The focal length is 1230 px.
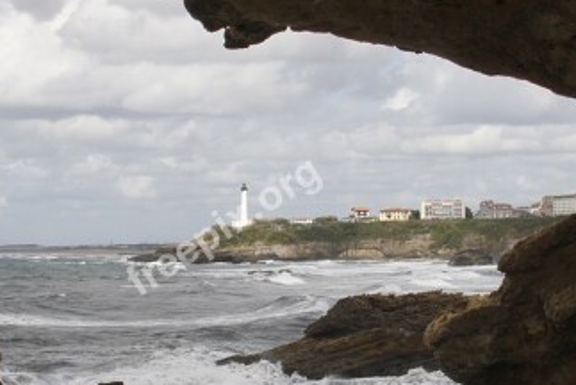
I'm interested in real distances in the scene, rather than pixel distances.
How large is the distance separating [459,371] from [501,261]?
3.97 ft

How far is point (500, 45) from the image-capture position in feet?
41.5

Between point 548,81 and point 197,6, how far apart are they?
3.97 meters

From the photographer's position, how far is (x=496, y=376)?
12408 millimetres

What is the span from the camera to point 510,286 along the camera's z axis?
12379mm

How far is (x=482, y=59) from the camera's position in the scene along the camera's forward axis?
43.2 feet

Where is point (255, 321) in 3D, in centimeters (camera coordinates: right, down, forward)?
(-134, 538, 5093)

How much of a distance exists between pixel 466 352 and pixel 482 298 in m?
0.58

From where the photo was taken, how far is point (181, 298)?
7072cm

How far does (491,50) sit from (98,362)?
2713cm

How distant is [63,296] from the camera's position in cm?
7430

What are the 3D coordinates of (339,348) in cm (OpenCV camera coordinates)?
(133, 400, 3133)

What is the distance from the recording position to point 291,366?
102ft

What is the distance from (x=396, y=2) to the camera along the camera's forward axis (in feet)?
39.2

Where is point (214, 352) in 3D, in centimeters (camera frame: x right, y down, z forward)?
(-233, 509, 3893)

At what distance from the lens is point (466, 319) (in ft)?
40.5
